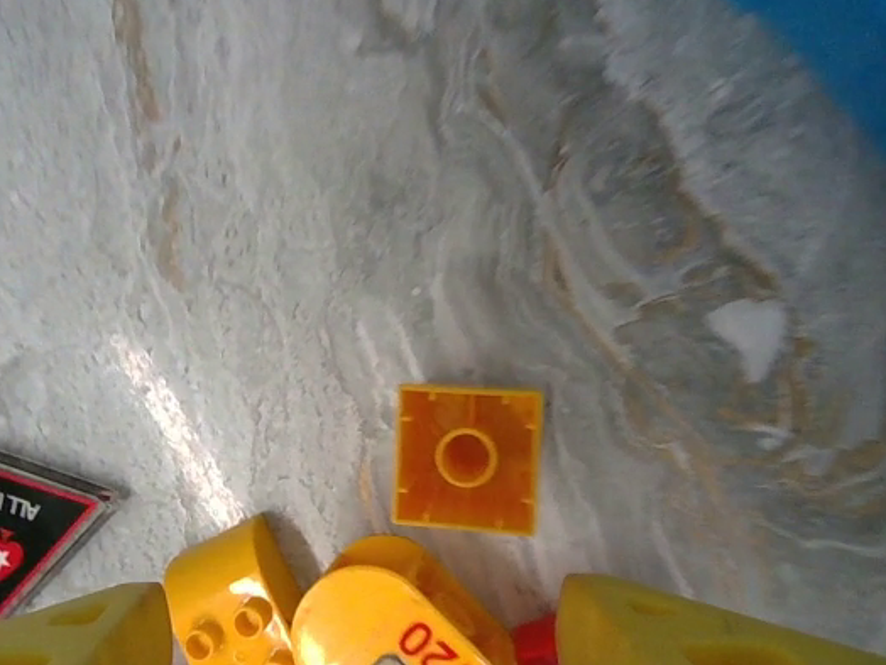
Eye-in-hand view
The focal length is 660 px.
Direction check: does moving the dark red-edged triangle to the upturned orange square brick at <465, 457> mean going left or right in the image?
right
To bring the yellow rounded brick at <230, 652> into line with the stationary gripper, toward which side of the picture should it be moved?
right
Which vertical direction, in this photo, should the gripper move to put distance between itself and the yellow rounded brick at <230, 652>?
up
Starting at the yellow rounded brick at <230, 652> in the picture, would you move down or up to reach the dark red-edged triangle?
up
In the image, should the yellow rounded brick at <230, 652> move up or down to reach the upturned orange square brick at <465, 457>?
up
